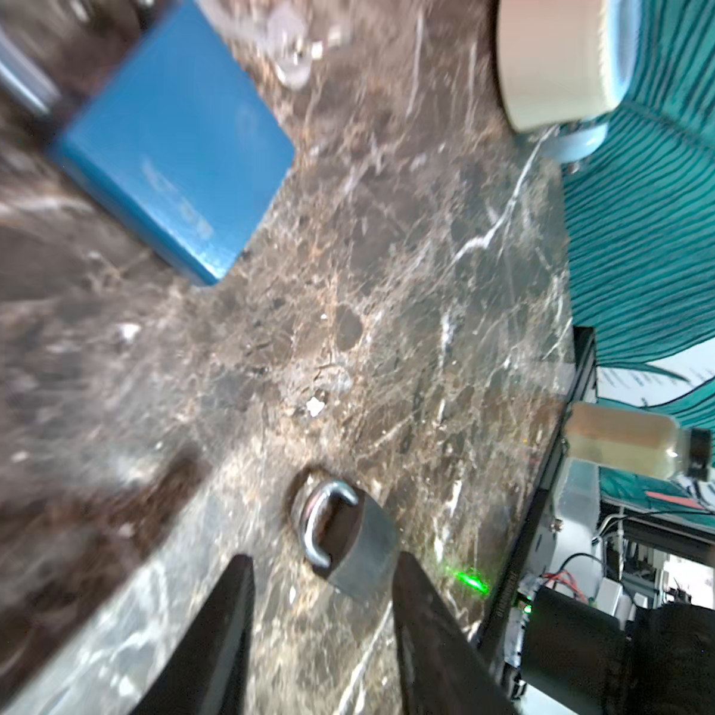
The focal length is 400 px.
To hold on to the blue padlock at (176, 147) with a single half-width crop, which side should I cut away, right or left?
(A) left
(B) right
B
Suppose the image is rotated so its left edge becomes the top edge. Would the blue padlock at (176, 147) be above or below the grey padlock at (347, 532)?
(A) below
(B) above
B
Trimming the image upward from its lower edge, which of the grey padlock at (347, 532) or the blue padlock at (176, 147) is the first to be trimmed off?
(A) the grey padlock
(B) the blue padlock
A
